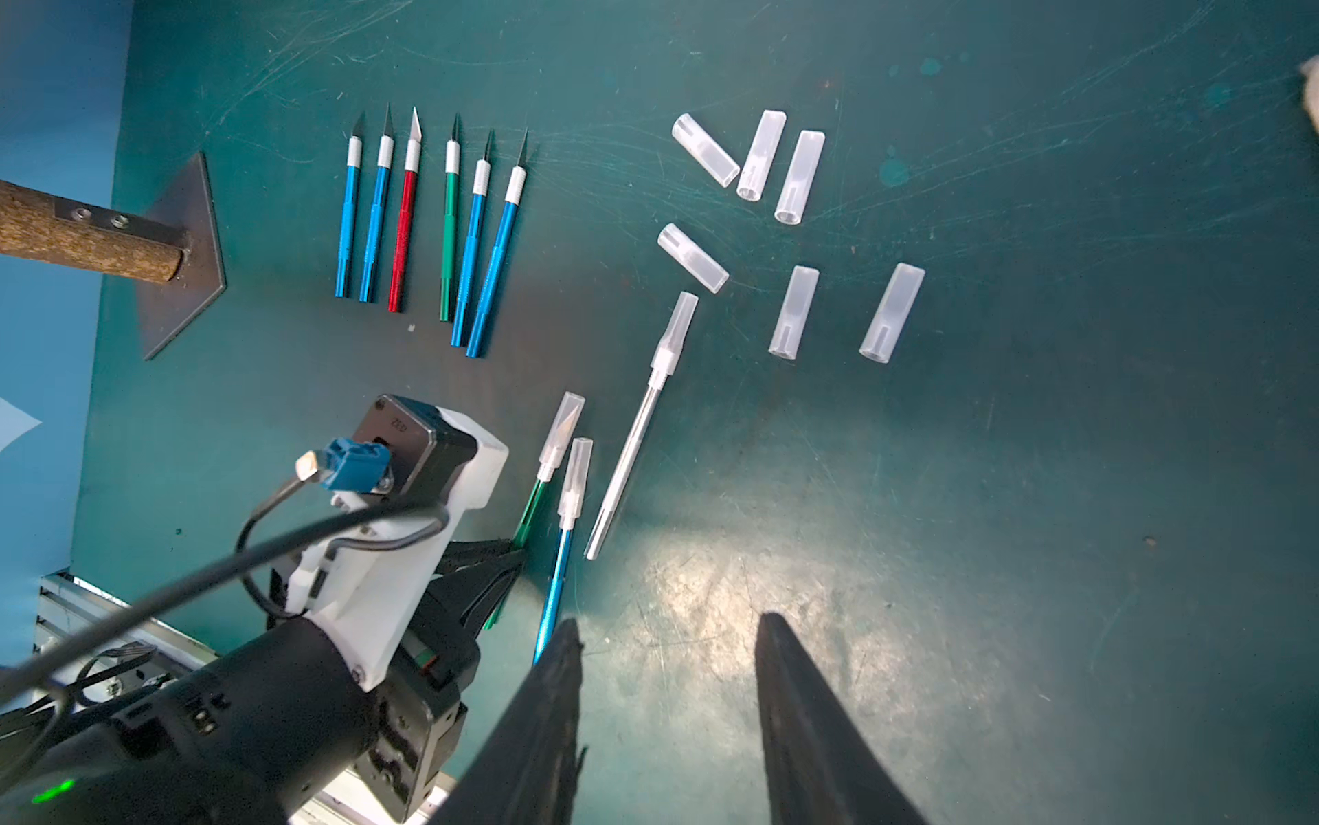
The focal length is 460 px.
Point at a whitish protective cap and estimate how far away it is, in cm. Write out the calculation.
Position in the image: (900, 296)
Edges: (872, 359), (911, 266)
Size in pixels = √((911 − 872)² + (359 − 266)²) = 101 px
Actual size ≈ 4.2 cm
Depth = focal length × actual size ÷ size in pixels = 460 × 4.2 ÷ 101 = 19.1 cm
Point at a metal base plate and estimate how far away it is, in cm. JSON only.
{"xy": [172, 302], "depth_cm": 45.0}
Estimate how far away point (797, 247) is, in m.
0.226
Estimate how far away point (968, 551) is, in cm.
19.2
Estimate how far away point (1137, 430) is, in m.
0.174
